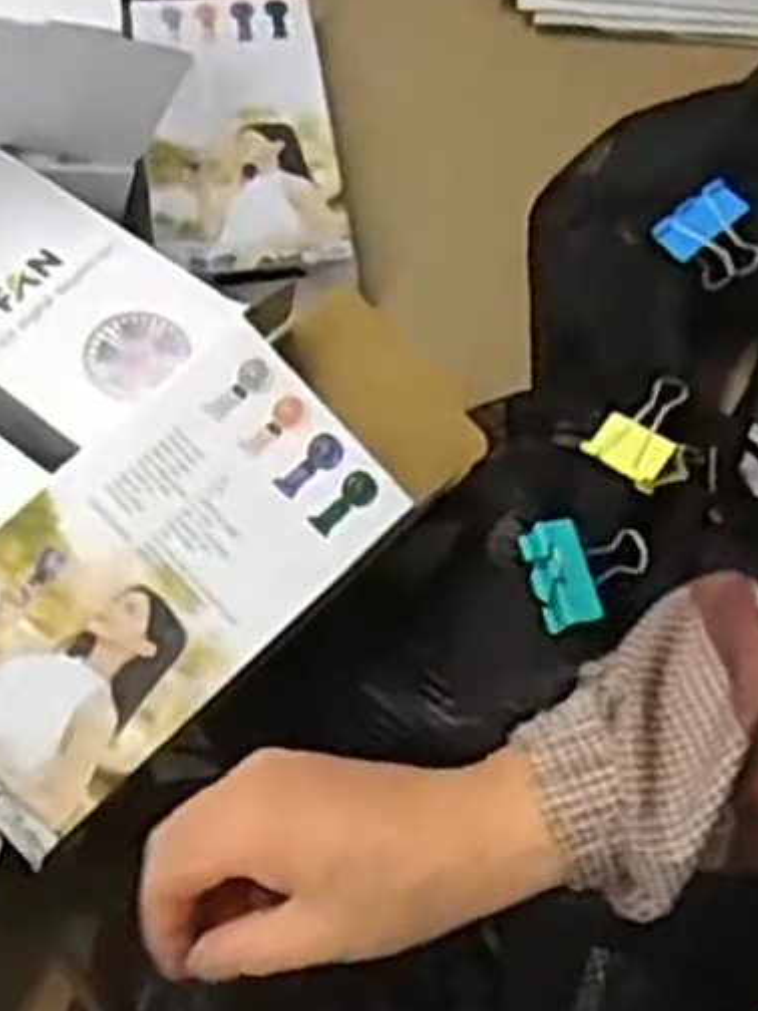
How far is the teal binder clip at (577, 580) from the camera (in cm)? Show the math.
Opposite edges: (517, 552), (648, 552)
Real size ~ 5.1 cm
Apparent size = 648 - 517 = 131 px
Focal length ~ 1450 px
Distance = focal length * real size / apparent size = 1450 * 5.1 / 131 = 56.5 cm
